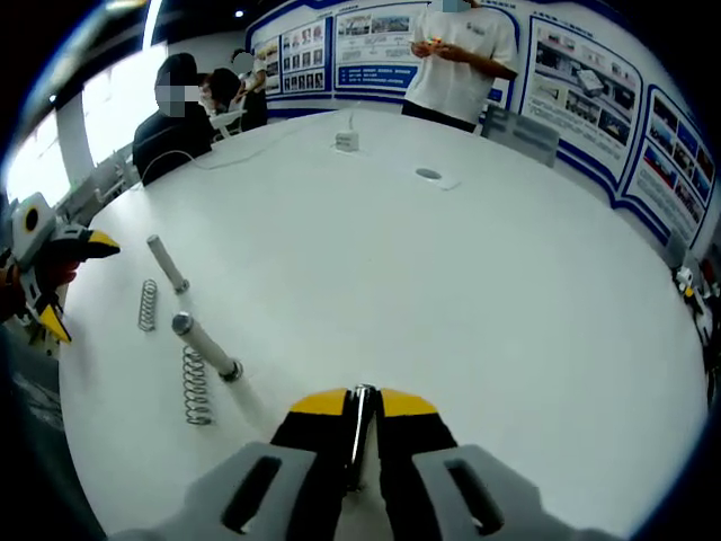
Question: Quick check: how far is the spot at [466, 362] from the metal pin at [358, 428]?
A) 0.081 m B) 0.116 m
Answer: A)

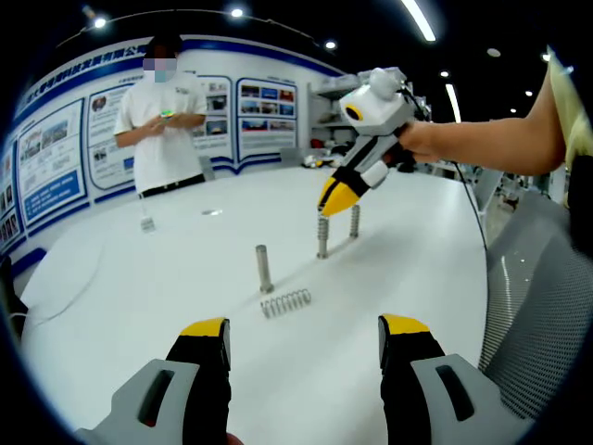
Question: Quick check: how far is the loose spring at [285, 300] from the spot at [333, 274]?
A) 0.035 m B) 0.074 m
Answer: B)

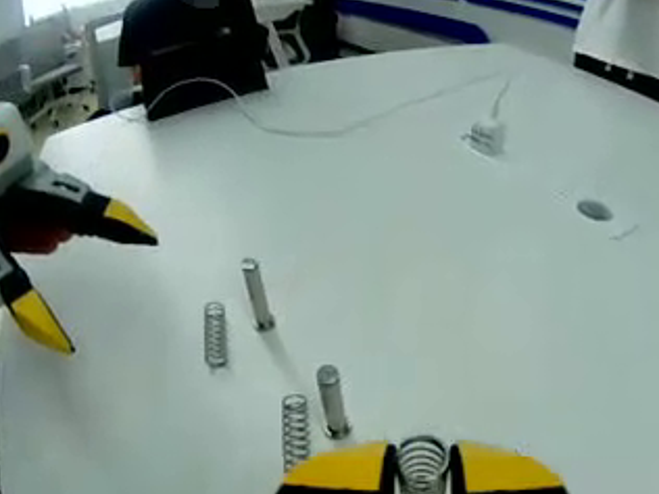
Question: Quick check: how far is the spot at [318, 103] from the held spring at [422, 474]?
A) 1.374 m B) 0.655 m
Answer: B)

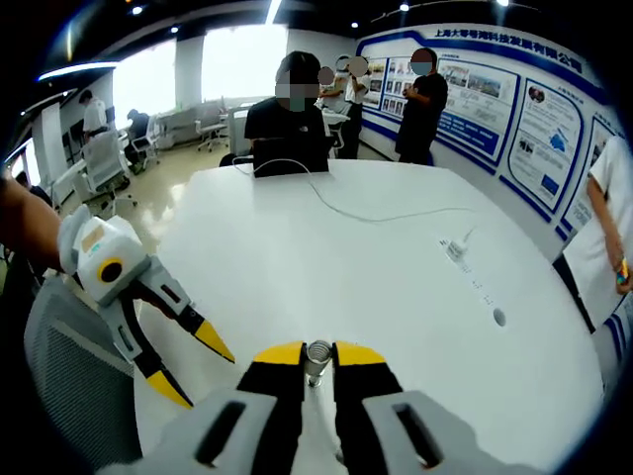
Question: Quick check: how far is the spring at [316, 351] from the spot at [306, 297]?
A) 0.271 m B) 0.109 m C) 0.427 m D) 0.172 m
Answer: D)

